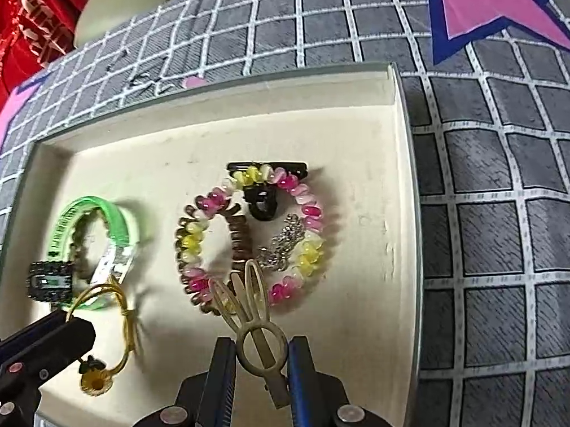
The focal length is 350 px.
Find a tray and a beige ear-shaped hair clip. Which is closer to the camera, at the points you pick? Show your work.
Tray: at (159, 153), depth ≈ 22.7 cm
Beige ear-shaped hair clip: at (250, 300), depth ≈ 13.4 cm
Comparison: 13.4 < 22.7
Answer: beige ear-shaped hair clip
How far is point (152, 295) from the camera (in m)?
0.199
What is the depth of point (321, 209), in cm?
17.7
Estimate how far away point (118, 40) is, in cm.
31.1
